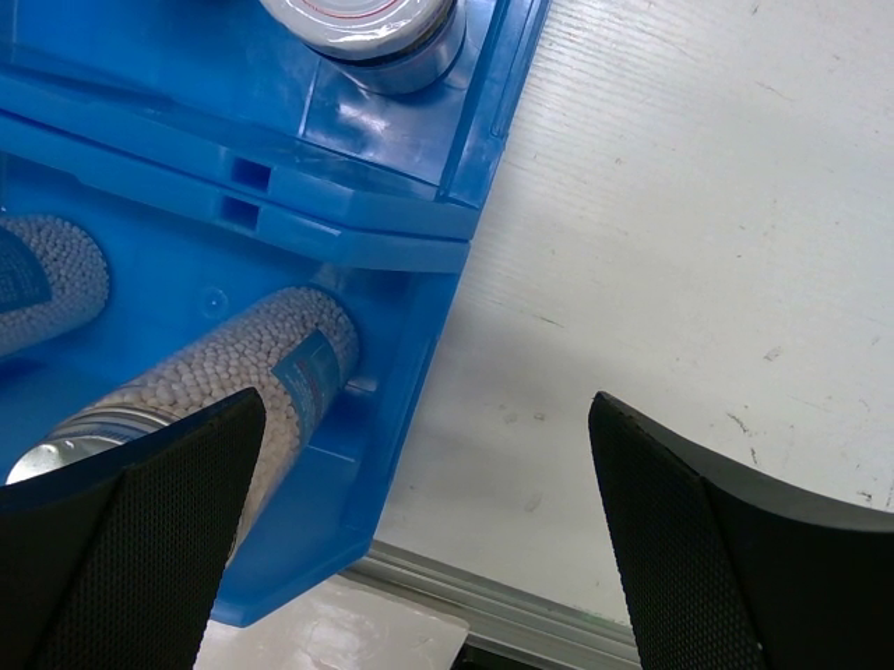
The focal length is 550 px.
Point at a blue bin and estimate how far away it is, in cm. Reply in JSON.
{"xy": [231, 173], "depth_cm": 15.1}
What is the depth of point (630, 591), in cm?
11.5
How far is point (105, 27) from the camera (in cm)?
24.0
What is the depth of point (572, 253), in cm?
26.2
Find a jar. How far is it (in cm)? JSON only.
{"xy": [53, 275], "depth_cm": 23.7}
